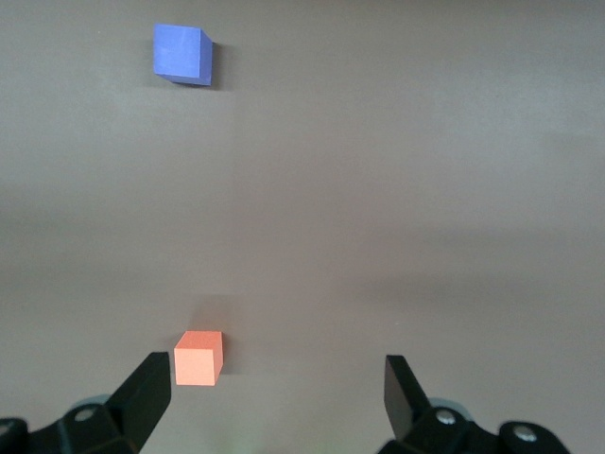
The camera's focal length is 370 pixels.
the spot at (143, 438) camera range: 0.124 metres
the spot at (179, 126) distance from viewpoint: 0.541 metres
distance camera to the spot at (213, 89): 0.530 metres
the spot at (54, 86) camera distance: 0.528 metres
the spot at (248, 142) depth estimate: 0.547 metres
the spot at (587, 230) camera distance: 0.578 metres
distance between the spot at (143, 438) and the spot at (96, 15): 0.583 metres
